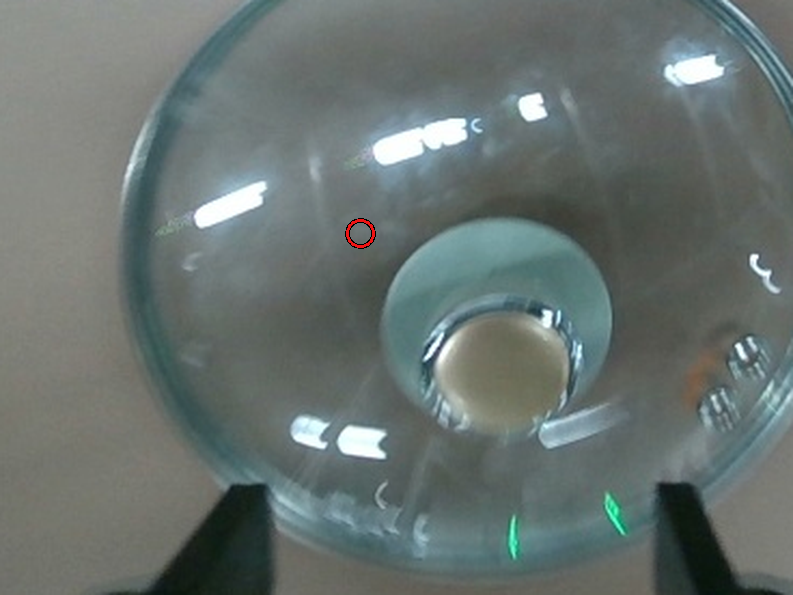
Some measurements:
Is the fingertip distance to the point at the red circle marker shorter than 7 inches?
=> yes
